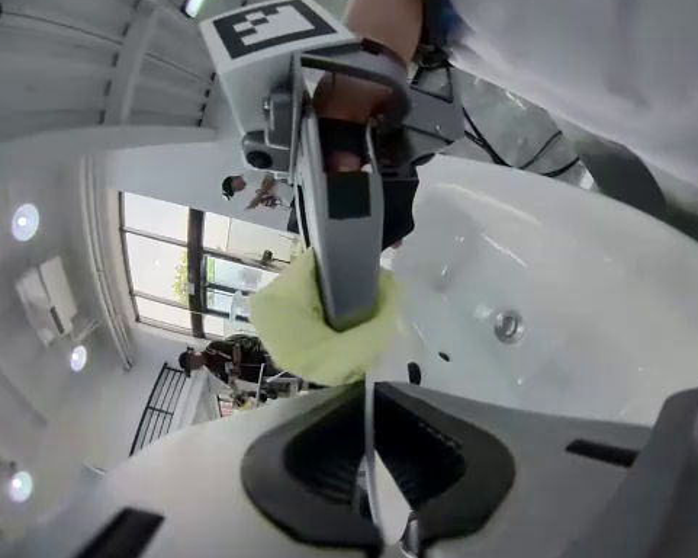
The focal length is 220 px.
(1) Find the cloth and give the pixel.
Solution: [318, 334]
